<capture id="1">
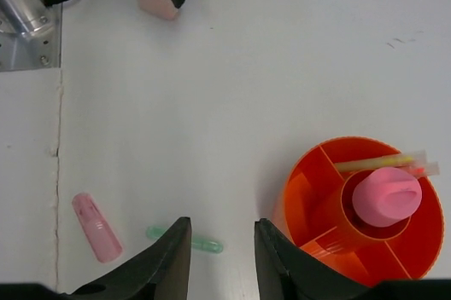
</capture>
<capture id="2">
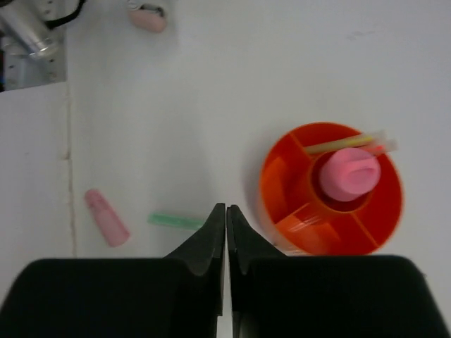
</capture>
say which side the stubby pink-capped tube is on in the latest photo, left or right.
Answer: Left.
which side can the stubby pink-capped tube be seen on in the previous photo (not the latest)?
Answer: Left.
